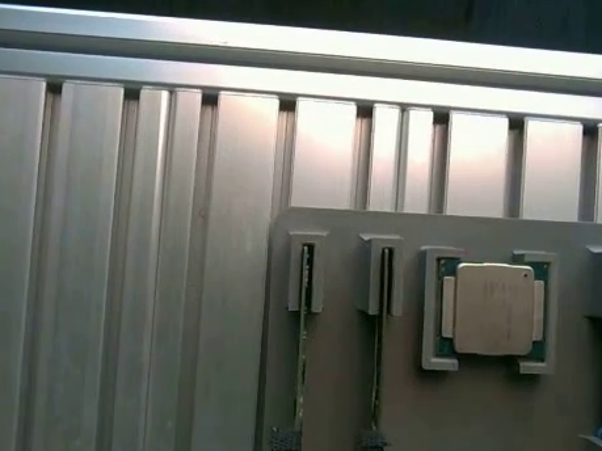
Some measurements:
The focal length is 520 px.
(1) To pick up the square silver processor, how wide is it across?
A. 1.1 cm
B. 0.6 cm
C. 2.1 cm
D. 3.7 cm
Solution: D
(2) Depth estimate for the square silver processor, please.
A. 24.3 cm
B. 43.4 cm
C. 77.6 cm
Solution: A
